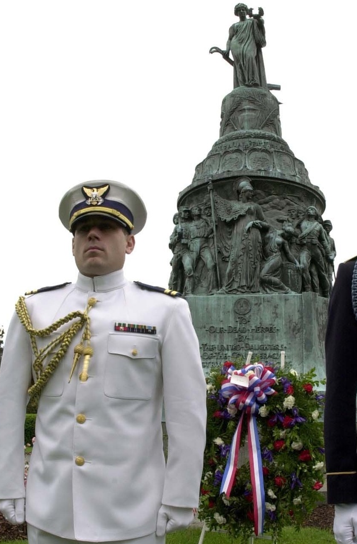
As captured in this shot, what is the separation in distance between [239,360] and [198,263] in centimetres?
764

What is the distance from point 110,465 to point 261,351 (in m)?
8.38

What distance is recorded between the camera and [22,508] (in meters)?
2.69

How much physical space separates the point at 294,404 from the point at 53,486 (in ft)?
8.59

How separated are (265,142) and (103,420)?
11890 millimetres

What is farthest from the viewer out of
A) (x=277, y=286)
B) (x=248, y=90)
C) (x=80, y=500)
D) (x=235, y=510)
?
(x=248, y=90)

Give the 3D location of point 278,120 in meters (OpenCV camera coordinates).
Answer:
(2.44, -3.68, 15.03)

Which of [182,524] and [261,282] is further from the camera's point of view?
[261,282]

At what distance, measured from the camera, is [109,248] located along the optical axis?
283cm

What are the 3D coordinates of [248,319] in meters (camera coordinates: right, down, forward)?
(1.28, 0.87, 11.10)

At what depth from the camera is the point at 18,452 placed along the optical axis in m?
2.73

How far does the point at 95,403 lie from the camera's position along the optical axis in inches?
102

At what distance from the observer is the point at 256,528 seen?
4365 millimetres

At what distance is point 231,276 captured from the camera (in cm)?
1212

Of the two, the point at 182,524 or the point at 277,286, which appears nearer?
the point at 182,524

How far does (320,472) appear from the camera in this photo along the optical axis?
15.9 feet

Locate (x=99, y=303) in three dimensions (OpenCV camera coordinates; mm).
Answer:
(-359, 144, 2834)

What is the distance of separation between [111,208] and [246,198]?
33.1 ft

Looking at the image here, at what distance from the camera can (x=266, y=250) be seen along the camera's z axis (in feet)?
40.7

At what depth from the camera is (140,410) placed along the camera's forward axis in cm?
265

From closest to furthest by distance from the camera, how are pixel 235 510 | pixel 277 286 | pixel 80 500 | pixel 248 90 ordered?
pixel 80 500 → pixel 235 510 → pixel 277 286 → pixel 248 90

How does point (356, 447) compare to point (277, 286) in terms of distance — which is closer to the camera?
point (356, 447)

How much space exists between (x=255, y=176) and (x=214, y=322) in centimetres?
351
